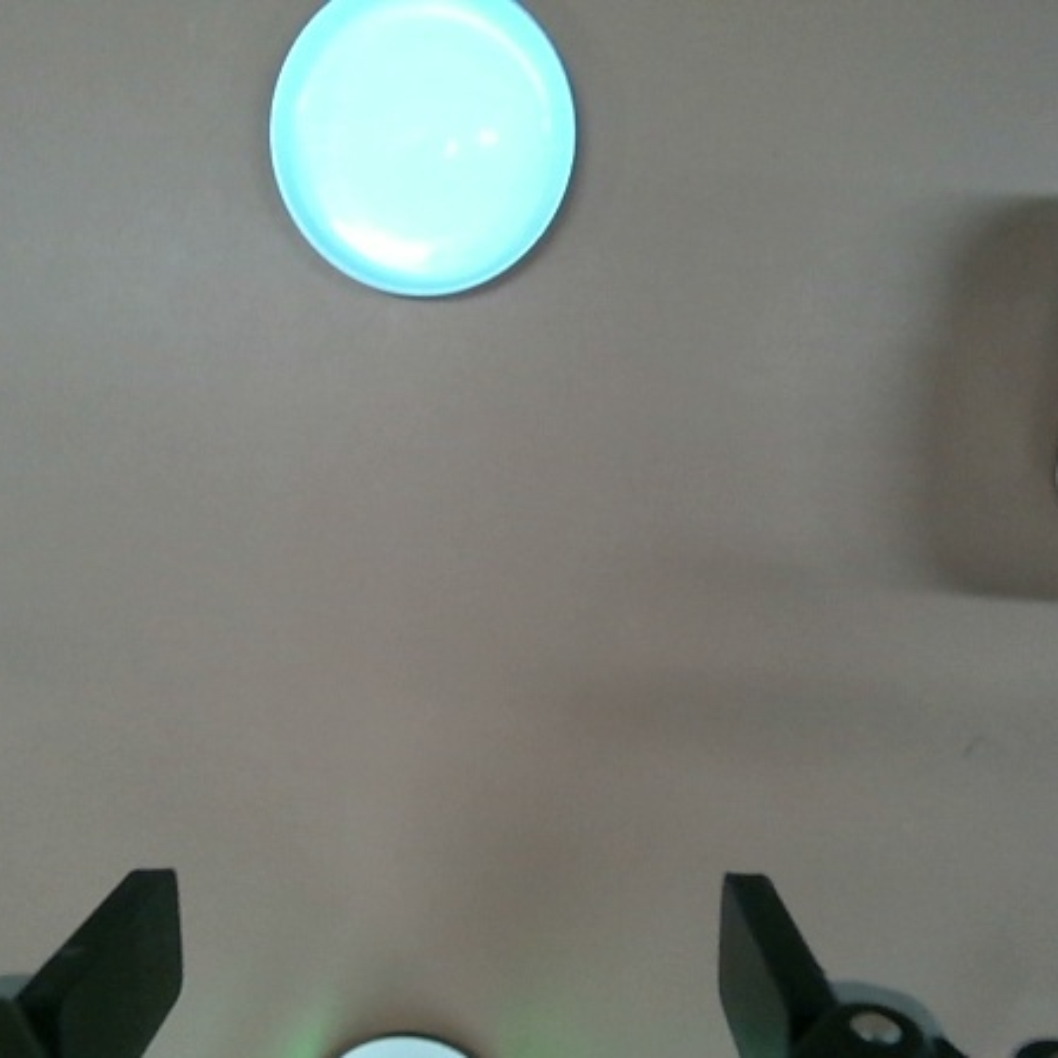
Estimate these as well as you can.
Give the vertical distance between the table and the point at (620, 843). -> 0 millimeters
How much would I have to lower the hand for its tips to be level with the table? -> 465 millimeters
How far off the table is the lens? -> 613 millimeters
